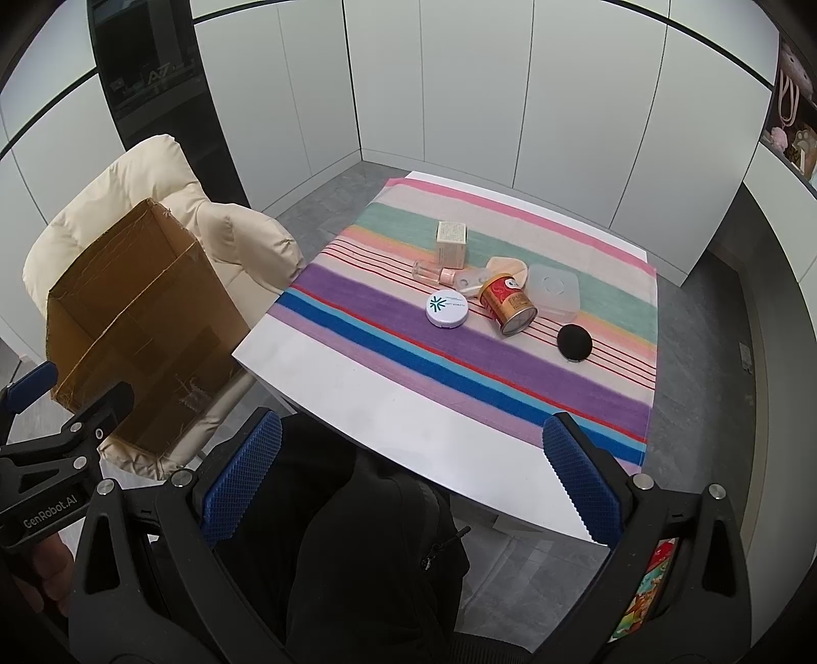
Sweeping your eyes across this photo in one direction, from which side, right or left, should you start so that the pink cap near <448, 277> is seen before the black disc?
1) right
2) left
2) left
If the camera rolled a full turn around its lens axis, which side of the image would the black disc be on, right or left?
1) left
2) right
2) right
